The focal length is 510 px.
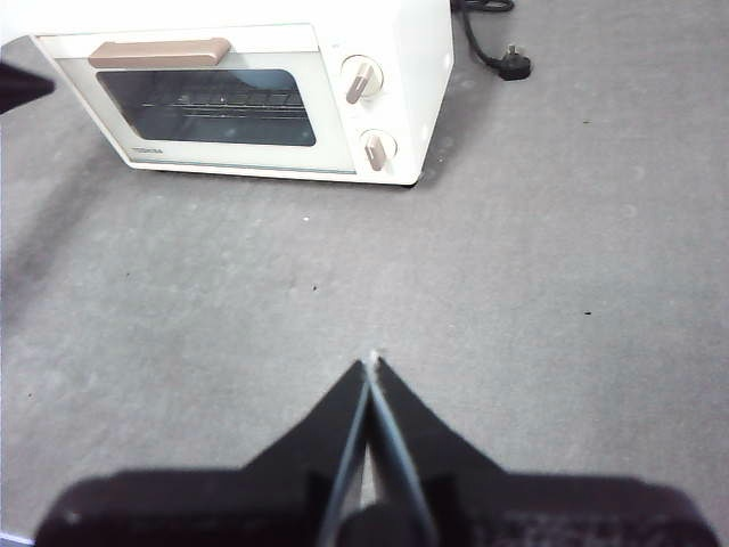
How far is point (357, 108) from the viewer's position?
45.9 cm

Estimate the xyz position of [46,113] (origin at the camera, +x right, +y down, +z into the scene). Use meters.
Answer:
(-0.503, -0.243, 0.791)

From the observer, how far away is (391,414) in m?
0.10

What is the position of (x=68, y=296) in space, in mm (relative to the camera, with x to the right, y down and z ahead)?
(-328, 27, 556)

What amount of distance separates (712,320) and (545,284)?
0.426 feet

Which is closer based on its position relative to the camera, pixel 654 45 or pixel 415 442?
pixel 415 442

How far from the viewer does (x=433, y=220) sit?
0.53 m

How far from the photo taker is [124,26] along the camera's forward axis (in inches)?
17.75

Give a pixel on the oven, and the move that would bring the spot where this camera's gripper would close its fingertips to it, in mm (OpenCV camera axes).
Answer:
(341,127), offset (-31, -163, 352)

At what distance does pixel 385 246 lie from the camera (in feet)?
1.70

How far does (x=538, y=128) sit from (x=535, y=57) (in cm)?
13.4

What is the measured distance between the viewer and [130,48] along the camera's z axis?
0.46 m

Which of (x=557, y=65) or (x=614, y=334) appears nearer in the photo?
(x=614, y=334)

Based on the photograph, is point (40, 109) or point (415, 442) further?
point (40, 109)

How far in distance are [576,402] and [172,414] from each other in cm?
33.7

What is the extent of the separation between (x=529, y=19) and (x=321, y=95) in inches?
15.69

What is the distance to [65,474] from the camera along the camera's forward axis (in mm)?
436

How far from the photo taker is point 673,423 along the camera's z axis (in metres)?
0.37
